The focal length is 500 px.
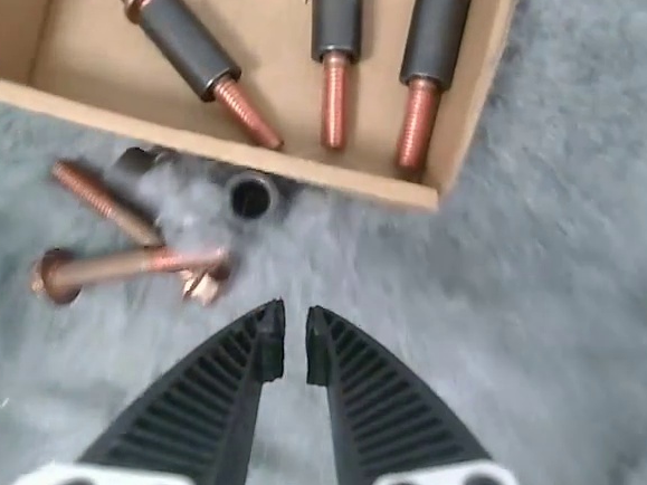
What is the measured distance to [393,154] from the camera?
0.601ft

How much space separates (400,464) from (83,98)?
17.4 cm

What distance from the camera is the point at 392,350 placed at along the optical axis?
0.597 ft

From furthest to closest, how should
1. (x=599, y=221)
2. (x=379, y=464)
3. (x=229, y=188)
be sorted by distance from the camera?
(x=599, y=221) > (x=229, y=188) > (x=379, y=464)

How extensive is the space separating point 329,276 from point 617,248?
0.343ft

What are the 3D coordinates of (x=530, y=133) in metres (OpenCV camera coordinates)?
(0.076, -0.040, 0.183)

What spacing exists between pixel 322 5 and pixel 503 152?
8.3 cm

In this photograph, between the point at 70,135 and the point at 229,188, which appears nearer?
the point at 229,188

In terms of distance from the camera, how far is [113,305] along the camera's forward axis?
18.7cm

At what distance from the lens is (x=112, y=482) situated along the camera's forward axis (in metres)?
0.075

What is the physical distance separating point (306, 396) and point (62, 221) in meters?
0.112

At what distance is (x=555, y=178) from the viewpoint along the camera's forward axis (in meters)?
0.182

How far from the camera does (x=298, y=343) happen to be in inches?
7.24

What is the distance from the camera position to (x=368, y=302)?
0.600 ft

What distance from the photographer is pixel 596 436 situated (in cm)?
17.8

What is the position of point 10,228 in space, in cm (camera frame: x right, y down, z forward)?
(-11.8, -0.5, 19.3)

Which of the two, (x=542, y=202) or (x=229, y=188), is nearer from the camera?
(x=229, y=188)

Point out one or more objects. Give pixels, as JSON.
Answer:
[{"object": "open cardboard box", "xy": [334, 172]}]
